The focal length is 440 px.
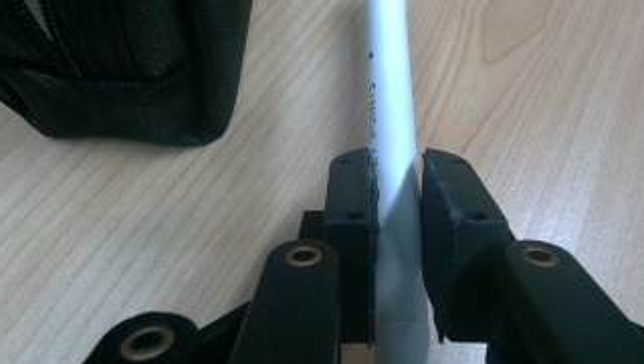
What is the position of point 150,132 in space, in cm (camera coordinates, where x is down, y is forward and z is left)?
(-1.4, 12.3, 4.6)

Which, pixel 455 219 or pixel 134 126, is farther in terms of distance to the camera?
pixel 134 126

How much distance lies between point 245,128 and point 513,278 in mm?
94

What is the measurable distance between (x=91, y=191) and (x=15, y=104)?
0.094ft

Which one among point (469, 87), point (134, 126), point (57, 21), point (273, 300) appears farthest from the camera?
point (469, 87)

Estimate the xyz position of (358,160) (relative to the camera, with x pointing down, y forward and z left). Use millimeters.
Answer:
(-5, 99, -8)

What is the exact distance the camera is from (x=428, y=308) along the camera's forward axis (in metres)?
0.098

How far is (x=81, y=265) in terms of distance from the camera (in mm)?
118

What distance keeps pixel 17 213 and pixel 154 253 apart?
0.039m

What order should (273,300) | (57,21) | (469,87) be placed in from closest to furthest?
(273,300), (57,21), (469,87)

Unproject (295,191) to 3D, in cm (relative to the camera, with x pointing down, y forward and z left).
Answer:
(0.3, 12.8, 0.7)

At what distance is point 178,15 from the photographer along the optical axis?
0.307 feet

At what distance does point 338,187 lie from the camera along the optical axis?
89 millimetres

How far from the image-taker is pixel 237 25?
0.114 metres

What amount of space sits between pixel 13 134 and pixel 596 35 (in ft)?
0.663

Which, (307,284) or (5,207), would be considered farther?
(5,207)

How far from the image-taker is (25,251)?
0.119 metres

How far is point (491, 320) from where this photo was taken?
0.077m

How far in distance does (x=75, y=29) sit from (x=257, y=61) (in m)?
0.065

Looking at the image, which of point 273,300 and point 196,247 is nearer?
point 273,300

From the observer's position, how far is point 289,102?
14.2 centimetres

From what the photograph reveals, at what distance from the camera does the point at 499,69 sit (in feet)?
0.493

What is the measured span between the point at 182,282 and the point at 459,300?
0.071 meters
